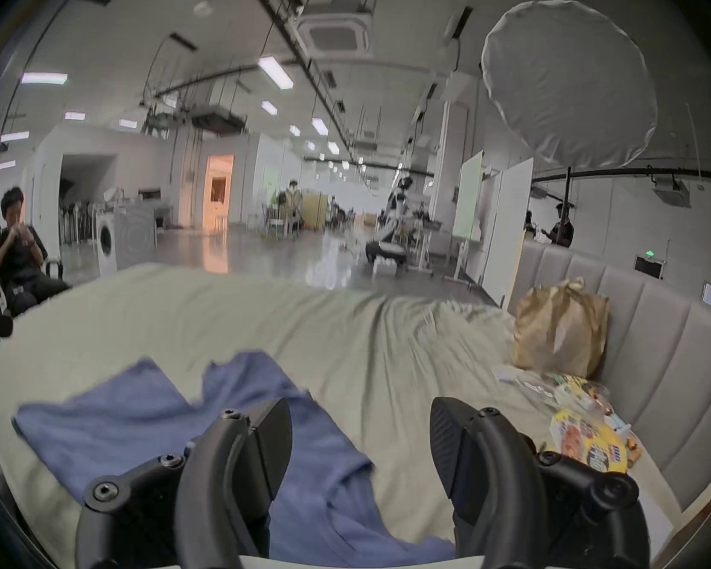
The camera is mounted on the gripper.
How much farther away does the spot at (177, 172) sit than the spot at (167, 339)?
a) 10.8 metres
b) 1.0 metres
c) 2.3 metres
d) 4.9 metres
d)
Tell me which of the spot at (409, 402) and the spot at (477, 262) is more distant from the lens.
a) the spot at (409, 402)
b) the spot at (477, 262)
b)
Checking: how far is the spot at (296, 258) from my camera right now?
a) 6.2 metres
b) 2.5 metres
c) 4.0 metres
c)
